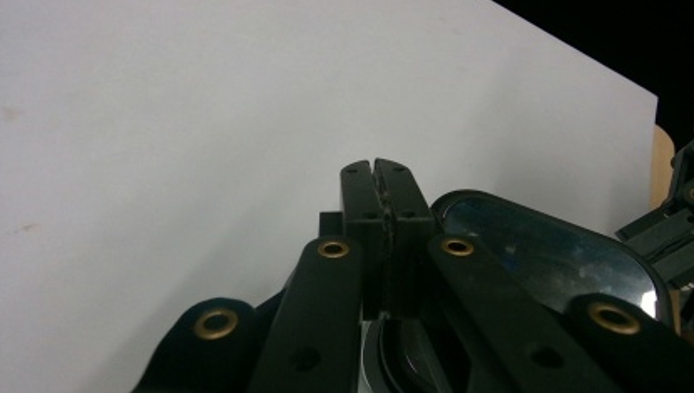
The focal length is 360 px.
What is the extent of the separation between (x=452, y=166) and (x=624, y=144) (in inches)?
7.74

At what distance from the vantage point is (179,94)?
22.8cm

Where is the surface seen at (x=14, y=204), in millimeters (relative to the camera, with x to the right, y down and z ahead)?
(-156, 4, 167)

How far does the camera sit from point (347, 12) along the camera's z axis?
330 millimetres

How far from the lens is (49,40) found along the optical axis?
220 mm

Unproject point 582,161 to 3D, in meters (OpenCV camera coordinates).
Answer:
(0.201, -0.030, 0.308)

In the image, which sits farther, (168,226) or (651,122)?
(651,122)

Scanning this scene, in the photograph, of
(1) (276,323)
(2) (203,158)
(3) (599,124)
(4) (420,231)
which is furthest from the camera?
(3) (599,124)

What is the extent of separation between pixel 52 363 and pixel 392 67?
0.286 metres

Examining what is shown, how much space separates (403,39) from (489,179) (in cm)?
15.6

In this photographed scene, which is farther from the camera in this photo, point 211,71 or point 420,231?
point 211,71

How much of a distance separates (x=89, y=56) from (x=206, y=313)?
0.237m

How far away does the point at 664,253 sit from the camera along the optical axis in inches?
5.64

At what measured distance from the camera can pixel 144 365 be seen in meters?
0.150

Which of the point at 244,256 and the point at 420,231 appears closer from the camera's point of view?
the point at 420,231

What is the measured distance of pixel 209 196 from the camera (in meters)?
0.198

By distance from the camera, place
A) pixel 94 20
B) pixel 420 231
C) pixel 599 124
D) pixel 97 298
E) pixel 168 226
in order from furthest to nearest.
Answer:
pixel 599 124 > pixel 94 20 > pixel 168 226 > pixel 97 298 > pixel 420 231

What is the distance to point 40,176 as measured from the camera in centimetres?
17.7

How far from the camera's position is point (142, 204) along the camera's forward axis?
185 mm

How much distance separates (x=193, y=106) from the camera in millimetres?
226

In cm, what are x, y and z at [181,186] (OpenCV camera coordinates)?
(-9.0, -0.5, 19.6)

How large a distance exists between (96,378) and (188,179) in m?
0.101

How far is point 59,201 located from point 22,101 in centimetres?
6.9
